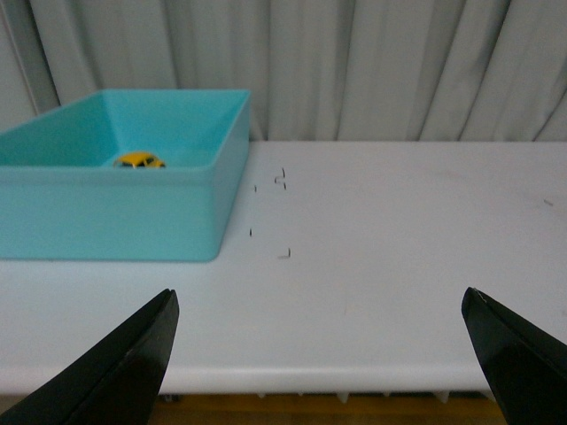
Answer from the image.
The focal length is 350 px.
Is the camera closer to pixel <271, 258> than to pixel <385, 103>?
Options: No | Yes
Yes
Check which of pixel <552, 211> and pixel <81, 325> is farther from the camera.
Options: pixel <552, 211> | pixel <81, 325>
pixel <552, 211>
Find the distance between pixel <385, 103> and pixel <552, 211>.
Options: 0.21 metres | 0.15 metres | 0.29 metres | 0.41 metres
0.29 metres
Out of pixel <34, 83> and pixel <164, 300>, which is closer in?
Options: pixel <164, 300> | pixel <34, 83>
pixel <164, 300>
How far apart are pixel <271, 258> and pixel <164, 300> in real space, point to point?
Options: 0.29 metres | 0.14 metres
0.29 metres
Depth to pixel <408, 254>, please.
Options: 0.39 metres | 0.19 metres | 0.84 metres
0.39 metres
